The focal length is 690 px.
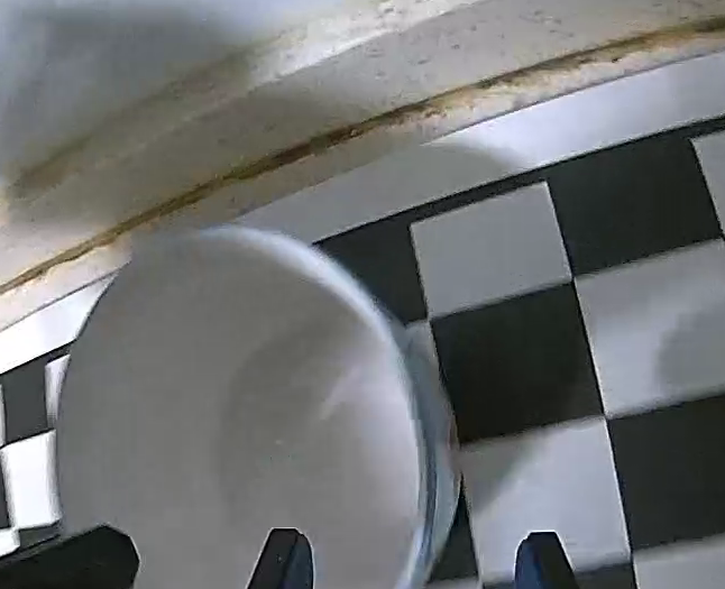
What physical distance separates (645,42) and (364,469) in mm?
147

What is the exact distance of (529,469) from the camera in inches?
6.82

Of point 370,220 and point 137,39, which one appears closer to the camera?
point 137,39

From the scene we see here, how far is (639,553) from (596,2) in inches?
5.60

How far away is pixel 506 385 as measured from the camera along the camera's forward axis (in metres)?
0.180

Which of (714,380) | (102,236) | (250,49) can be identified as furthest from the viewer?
(102,236)

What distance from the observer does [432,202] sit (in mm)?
198

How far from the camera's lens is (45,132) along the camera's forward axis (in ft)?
0.653

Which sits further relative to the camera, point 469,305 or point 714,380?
point 469,305

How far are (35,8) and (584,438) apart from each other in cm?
17.4

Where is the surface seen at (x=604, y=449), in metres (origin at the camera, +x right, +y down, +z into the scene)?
(0.061, 0.039, 0.165)

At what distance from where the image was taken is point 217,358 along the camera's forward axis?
0.204 m

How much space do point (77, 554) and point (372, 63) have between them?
0.149 meters

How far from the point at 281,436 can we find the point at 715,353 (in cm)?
12.8

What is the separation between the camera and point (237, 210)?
230 mm

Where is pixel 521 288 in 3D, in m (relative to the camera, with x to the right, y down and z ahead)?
(0.042, -0.002, 0.182)

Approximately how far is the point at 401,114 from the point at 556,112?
0.154 ft

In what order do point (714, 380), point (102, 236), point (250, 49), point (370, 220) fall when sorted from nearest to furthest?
point (714, 380), point (250, 49), point (370, 220), point (102, 236)

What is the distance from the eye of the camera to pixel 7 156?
0.206 metres

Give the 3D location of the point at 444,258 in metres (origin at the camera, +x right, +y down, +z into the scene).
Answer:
(0.023, -0.010, 0.194)

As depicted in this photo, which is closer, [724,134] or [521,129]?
[724,134]

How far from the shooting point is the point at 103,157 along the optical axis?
0.680 feet

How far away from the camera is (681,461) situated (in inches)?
6.12
